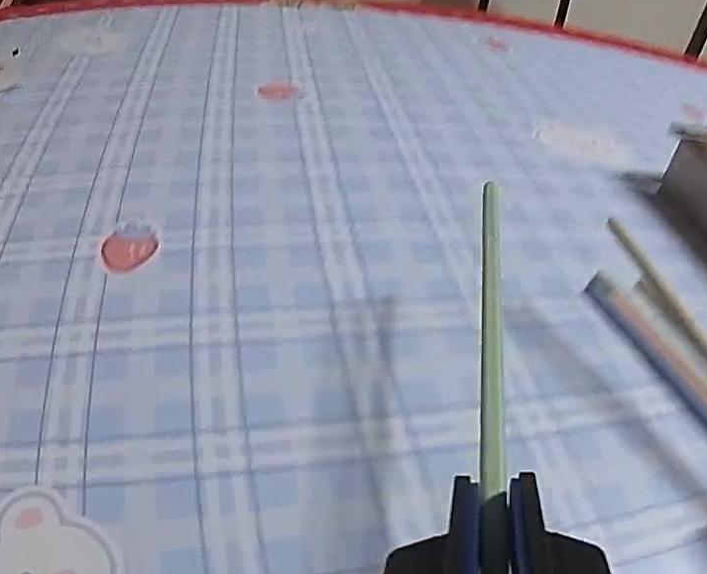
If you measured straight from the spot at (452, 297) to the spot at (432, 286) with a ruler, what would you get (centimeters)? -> 1.0 centimeters
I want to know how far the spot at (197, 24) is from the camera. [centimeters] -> 43.7 centimeters
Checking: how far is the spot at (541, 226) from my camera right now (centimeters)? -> 28.2 centimeters
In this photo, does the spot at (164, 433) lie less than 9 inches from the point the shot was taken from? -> yes
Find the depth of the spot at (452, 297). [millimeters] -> 236 millimeters
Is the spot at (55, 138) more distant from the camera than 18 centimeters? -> yes
